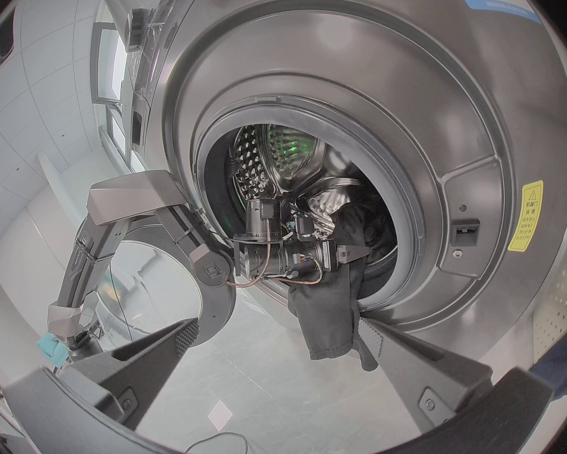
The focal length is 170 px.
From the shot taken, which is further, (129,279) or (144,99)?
(129,279)

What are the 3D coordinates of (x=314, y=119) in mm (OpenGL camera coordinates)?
(22, 72, -105)

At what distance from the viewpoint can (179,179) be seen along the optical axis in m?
0.29

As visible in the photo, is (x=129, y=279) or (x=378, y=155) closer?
(x=378, y=155)

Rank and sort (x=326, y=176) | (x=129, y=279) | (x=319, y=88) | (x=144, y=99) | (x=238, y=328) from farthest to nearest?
(x=238, y=328) → (x=326, y=176) → (x=129, y=279) → (x=144, y=99) → (x=319, y=88)

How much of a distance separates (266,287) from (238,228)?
15.0 centimetres

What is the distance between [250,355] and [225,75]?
679 millimetres

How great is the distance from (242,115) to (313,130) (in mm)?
65

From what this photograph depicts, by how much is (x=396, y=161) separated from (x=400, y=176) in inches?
0.40

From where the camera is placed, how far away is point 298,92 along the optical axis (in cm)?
10.2

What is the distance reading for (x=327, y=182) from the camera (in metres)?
0.46

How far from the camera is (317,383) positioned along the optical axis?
1.139 feet

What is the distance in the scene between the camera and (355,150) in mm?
105

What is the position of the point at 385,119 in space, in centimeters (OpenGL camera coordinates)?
(6.2, 6.6, -8.7)

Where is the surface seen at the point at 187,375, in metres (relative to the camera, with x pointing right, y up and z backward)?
(-0.367, -0.573, -0.471)

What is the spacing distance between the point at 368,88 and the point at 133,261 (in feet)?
1.50

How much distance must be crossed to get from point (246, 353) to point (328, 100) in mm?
670

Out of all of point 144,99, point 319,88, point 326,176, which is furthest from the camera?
point 326,176

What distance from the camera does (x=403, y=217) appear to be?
11.5 cm

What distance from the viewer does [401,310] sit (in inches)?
7.29

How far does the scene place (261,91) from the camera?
113mm

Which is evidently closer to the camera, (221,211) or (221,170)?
(221,170)

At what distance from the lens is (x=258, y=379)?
0.41 metres
